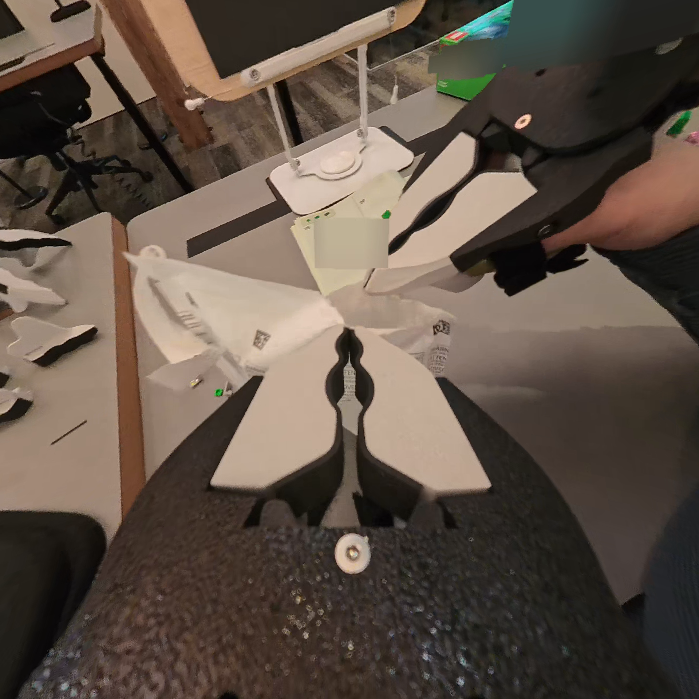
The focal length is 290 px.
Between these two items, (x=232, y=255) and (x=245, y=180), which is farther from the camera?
(x=245, y=180)

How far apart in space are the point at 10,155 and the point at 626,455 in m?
2.69

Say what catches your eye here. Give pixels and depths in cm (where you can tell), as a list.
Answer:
- grey table (548,378): 28.7 cm
- white paper parts bag (242,314): 15.7 cm
- white lamp stand (340,170): 49.8 cm
- green box (465,85)

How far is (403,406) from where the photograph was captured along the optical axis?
8.5cm

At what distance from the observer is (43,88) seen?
3.599 feet

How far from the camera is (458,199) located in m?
0.14

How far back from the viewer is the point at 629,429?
0.25m

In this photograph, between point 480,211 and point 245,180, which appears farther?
point 245,180

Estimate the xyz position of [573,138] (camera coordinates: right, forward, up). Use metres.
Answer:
(0.084, 0.110, 0.079)

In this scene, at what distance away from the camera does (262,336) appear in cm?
15.2

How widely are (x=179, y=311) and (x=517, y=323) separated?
1.050 ft

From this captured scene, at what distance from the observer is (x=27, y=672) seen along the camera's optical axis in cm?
19.9

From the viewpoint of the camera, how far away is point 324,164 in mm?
513

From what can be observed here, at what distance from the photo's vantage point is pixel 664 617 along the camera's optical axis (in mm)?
187

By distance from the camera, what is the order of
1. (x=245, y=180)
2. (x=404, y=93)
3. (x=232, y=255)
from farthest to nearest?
1. (x=404, y=93)
2. (x=245, y=180)
3. (x=232, y=255)

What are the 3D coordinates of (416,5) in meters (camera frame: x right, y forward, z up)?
(0.088, 0.385, 0.451)

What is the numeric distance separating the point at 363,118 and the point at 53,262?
566 millimetres

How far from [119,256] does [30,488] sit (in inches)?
13.68
